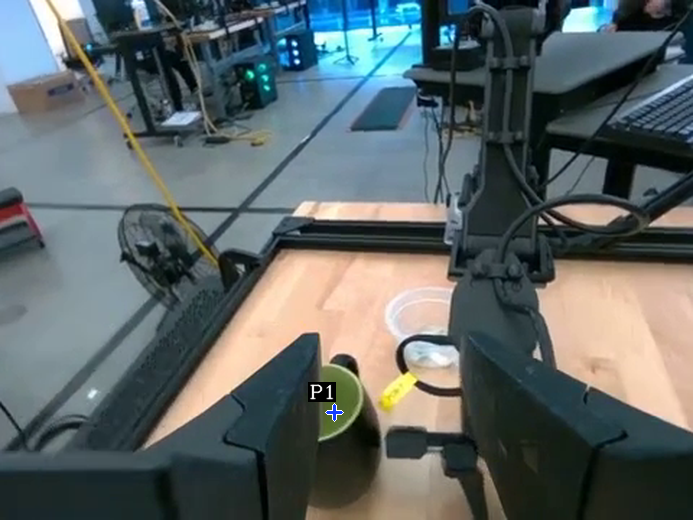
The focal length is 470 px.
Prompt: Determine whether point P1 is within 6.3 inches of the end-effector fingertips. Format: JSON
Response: {"estimate": false}

